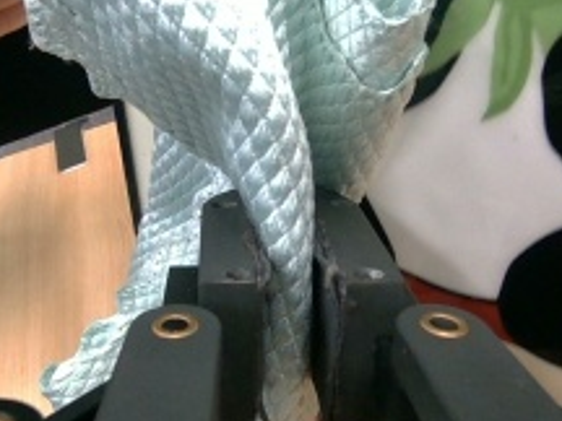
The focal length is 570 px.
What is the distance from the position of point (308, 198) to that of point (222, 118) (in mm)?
18

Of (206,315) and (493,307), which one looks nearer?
(206,315)

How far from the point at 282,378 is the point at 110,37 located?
0.196ft

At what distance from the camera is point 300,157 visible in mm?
83

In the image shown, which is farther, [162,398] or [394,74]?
[394,74]

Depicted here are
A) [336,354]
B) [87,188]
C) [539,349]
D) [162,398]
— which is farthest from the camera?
[87,188]

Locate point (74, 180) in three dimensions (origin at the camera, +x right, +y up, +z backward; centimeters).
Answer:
(-13.9, 2.0, -36.8)

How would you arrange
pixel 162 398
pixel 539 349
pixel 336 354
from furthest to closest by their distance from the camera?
pixel 539 349
pixel 336 354
pixel 162 398

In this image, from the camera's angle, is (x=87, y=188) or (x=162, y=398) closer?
(x=162, y=398)

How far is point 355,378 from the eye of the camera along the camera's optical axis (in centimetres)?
7.9

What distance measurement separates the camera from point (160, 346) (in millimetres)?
64

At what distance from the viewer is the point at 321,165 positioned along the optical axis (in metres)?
0.10

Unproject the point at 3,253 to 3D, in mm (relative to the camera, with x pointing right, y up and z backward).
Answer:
(-173, -27, -338)

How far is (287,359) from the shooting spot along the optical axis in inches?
3.53

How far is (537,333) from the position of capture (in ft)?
0.33

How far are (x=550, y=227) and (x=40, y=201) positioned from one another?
0.34m

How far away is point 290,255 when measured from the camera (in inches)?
3.34

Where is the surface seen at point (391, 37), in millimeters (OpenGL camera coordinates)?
(15, 24, -80)

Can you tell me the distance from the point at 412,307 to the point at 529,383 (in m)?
0.02

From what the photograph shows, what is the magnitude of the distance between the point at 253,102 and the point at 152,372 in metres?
0.04

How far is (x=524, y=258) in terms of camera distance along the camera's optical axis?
96 millimetres

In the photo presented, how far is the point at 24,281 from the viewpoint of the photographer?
32.1 centimetres
